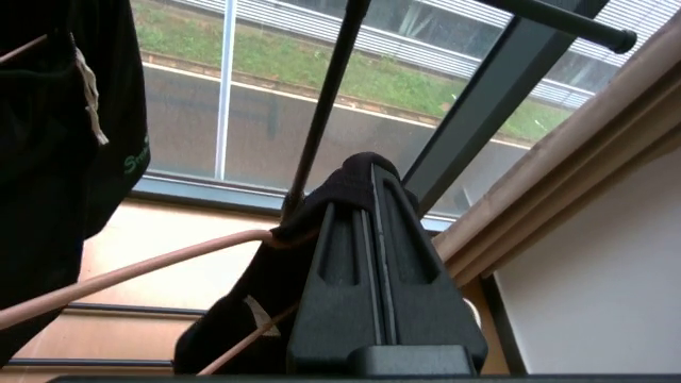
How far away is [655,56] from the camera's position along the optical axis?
0.456m

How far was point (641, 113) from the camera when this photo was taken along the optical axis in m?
0.514

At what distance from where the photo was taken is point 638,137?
554 mm

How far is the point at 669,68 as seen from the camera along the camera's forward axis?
467 millimetres

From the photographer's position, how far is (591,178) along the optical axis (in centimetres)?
61.0
